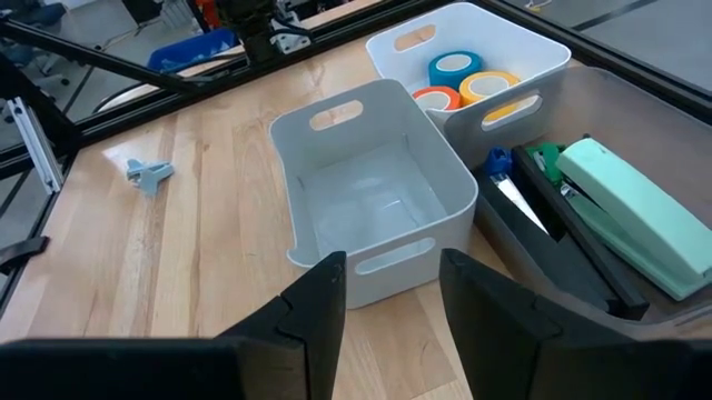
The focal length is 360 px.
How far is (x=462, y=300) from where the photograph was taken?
0.09m

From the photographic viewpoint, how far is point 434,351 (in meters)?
0.26

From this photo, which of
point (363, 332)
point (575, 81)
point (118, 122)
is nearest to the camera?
point (363, 332)

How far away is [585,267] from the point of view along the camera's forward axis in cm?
23.4

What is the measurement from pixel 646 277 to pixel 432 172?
0.18 m

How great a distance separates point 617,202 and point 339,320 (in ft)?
0.79

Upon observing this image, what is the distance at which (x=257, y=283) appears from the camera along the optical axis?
0.33 m

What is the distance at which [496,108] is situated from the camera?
0.30 metres

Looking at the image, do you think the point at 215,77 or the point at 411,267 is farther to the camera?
the point at 215,77

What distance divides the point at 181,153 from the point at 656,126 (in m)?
0.56

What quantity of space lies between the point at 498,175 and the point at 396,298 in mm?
137

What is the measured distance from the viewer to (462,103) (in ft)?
1.30

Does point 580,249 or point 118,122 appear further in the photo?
point 118,122

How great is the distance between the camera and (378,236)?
0.33m

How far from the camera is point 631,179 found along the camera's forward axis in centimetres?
24.5

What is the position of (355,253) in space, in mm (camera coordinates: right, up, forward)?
(-1, -32, 228)

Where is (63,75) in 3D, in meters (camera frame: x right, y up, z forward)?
(-2.926, 1.282, 3.559)
